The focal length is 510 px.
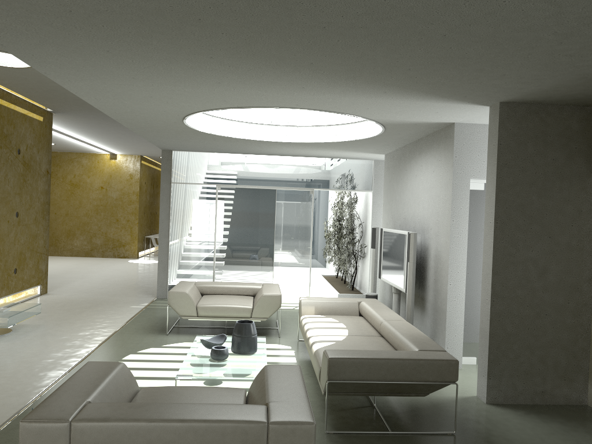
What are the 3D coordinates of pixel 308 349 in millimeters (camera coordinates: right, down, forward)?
(122, 1253, 5040)

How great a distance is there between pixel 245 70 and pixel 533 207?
281 cm

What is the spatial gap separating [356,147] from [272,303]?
285 centimetres

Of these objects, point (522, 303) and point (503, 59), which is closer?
point (503, 59)

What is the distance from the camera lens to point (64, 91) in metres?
7.50

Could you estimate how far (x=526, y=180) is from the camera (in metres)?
4.59

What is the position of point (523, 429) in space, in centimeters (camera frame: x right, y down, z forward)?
(180, 164, 405)

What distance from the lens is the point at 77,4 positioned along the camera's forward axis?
2717mm

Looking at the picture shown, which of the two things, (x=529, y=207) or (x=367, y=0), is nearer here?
(x=367, y=0)

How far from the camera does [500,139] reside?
15.0 ft

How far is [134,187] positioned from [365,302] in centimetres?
1182

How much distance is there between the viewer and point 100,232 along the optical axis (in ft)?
53.2

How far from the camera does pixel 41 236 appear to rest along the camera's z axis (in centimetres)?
910

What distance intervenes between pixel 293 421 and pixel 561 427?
270 cm

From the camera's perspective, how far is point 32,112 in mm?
8530

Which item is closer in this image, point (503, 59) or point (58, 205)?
point (503, 59)

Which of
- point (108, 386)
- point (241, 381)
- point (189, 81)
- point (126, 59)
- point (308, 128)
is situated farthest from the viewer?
point (308, 128)

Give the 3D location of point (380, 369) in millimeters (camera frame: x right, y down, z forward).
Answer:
(638, 1108, 3860)

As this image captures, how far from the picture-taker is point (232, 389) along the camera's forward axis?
3518 millimetres

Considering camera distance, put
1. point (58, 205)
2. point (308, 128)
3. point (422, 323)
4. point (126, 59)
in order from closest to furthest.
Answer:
point (126, 59)
point (422, 323)
point (308, 128)
point (58, 205)

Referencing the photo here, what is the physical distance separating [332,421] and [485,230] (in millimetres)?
2198

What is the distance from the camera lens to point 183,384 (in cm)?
479

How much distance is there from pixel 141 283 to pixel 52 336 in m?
4.70
